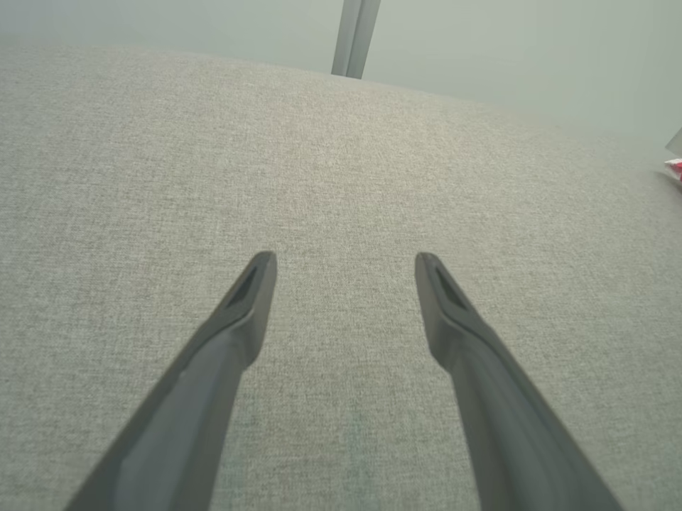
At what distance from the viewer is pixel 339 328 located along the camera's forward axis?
0.173 meters

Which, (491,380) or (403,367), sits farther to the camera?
(403,367)

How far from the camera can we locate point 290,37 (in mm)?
661

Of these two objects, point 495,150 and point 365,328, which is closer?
point 365,328

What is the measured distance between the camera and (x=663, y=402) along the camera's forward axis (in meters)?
0.194

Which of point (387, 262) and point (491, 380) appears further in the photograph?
point (387, 262)

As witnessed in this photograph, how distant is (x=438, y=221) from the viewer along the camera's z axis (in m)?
0.237

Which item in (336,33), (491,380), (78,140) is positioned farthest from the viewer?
(336,33)

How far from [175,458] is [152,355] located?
10.3cm

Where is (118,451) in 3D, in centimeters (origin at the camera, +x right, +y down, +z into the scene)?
(-3.6, 3.2, 5.4)

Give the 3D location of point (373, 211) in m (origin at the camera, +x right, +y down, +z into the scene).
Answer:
(0.022, -0.029, 0.229)

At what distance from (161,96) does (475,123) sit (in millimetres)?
316

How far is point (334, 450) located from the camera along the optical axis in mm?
144

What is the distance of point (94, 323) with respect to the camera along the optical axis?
0.483 feet

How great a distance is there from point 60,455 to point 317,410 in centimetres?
9.7

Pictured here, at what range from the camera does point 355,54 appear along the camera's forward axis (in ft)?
2.342

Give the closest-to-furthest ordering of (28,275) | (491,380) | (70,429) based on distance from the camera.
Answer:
(491,380)
(70,429)
(28,275)

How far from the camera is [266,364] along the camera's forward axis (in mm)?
155

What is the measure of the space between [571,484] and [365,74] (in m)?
0.819

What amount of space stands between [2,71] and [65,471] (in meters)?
0.334

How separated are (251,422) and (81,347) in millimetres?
78

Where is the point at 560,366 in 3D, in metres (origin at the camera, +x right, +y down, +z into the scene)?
(0.120, 0.061, 0.189)

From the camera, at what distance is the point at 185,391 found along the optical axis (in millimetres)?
64
